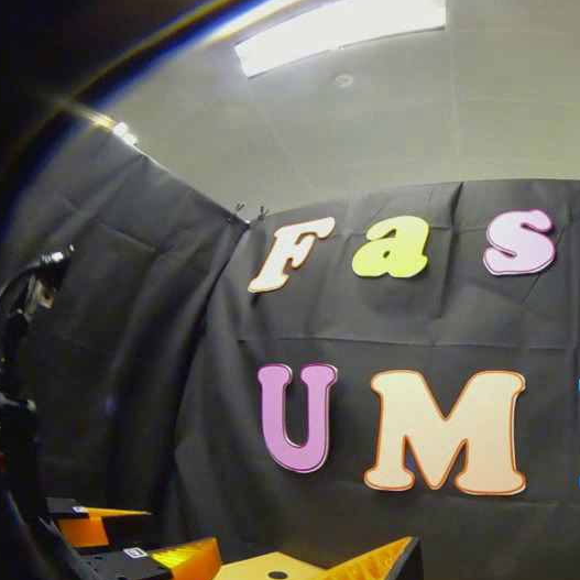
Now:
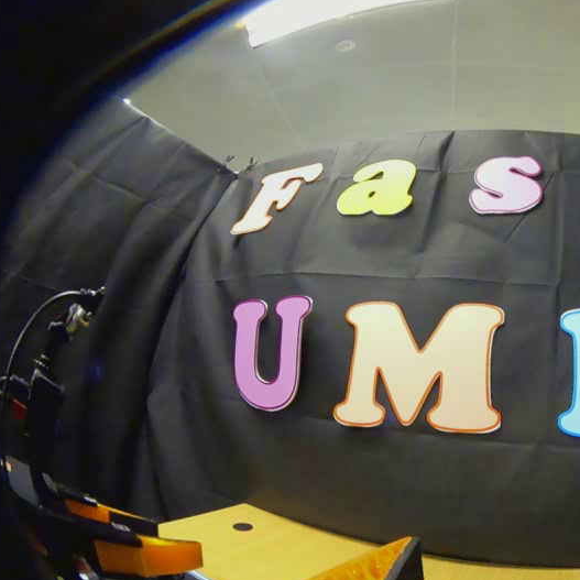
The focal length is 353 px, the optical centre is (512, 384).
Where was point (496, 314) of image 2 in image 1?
[517, 380]
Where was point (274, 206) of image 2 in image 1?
[289, 263]
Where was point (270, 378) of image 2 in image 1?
[299, 442]
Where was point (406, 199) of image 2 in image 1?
[421, 260]
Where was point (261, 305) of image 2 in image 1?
[285, 370]
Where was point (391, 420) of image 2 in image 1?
[420, 485]
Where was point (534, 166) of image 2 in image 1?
[545, 221]
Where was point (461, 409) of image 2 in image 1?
[487, 474]
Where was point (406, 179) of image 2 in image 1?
[420, 238]
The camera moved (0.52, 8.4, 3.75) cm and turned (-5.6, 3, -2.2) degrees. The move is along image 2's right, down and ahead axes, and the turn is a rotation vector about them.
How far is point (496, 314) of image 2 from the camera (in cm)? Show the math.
In image 1: (517, 380)
Lens distortion: too large to triangulate
Estimated depth ≈ 76.3 cm
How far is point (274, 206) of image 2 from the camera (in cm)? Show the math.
In image 1: (289, 263)
Lens distortion: too large to triangulate
Estimated depth ≈ 79.9 cm
